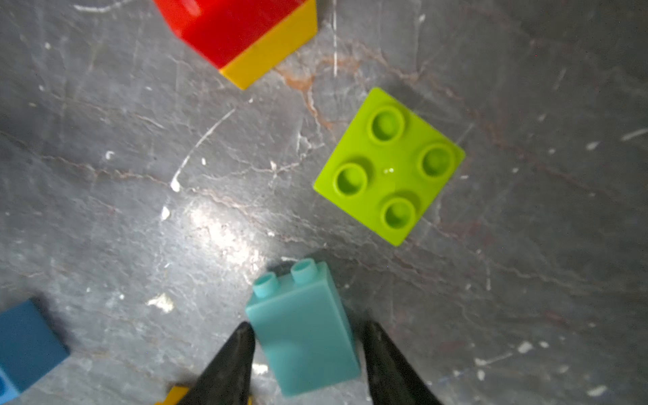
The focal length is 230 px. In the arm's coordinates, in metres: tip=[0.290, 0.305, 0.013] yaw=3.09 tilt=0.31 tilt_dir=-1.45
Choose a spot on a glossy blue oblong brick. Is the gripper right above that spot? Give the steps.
Glossy blue oblong brick: pixel (293, 308)
Spot straight below the gripper: (313, 332)
Gap right in the image ~ -0.007 m
Gap up in the image ~ 0.019 m
Image right, in the arm's axes = (cos(yaw), sin(yaw)) = (cos(3.09), sin(3.09)) = (-0.999, 0.052)
Image up, in the arm's axes = (-sin(yaw), cos(yaw)) = (-0.052, -0.999)
Move = gap right * image right + gap up * image up = -0.007 * (-0.999, 0.052) + 0.019 * (-0.052, -0.999) = (0.006, -0.019) m
Target = tip + move = (0.290, 0.305) + (0.006, -0.019) = (0.296, 0.286) m
Length of the move = sqrt(0.006**2 + (-0.019)**2) = 0.01992 m
Lined up (within 0.02 m)? 0.01992 < 0.02, so yes
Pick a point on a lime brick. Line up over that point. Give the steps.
Lime brick: pixel (392, 163)
Spot straight below the gripper: (313, 332)
Gap right in the image ~ 0.023 m
Gap up in the image ~ 0.065 m
Image right, in the arm's axes = (cos(yaw), sin(yaw)) = (cos(3.09), sin(3.09)) = (-0.999, 0.052)
Image up, in the arm's axes = (-sin(yaw), cos(yaw)) = (-0.052, -0.999)
Move = gap right * image right + gap up * image up = 0.023 * (-0.999, 0.052) + 0.065 * (-0.052, -0.999) = (-0.026, -0.064) m
Target = tip + move = (0.290, 0.305) + (-0.026, -0.064) = (0.264, 0.241) m
Length of the move = sqrt((-0.026)**2 + (-0.064)**2) = 0.069 m
Lined up to begin with (within 0.02 m)? 0.069 >= 0.02, so no
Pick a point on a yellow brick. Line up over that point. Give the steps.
Yellow brick: pixel (295, 30)
Spot straight below the gripper: (313, 332)
Gap right in the image ~ -0.005 m
Gap up in the image ~ 0.102 m
Image right, in the arm's axes = (cos(yaw), sin(yaw)) = (cos(3.09), sin(3.09)) = (-0.999, 0.052)
Image up, in the arm's axes = (-sin(yaw), cos(yaw)) = (-0.052, -0.999)
Move = gap right * image right + gap up * image up = -0.005 * (-0.999, 0.052) + 0.102 * (-0.052, -0.999) = (0.000, -0.102) m
Target = tip + move = (0.290, 0.305) + (0.000, -0.102) = (0.290, 0.203) m
Length of the move = sqrt(0.000**2 + (-0.102)**2) = 0.102 m
Lined up to begin with (within 0.02 m)? 0.102 >= 0.02, so no
